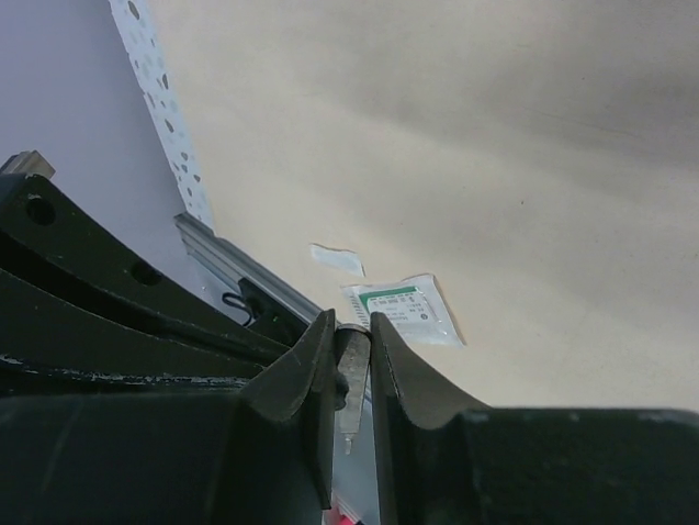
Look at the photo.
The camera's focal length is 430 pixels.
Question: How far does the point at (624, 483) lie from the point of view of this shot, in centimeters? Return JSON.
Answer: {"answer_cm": 2.9}

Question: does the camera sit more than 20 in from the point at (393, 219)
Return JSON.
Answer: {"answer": false}

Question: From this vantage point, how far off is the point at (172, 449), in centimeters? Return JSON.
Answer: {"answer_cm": 3.1}

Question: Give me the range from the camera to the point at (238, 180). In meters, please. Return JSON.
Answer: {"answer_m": 0.460}

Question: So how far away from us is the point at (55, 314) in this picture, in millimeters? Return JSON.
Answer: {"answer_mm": 115}

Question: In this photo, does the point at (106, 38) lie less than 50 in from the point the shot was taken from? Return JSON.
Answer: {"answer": true}

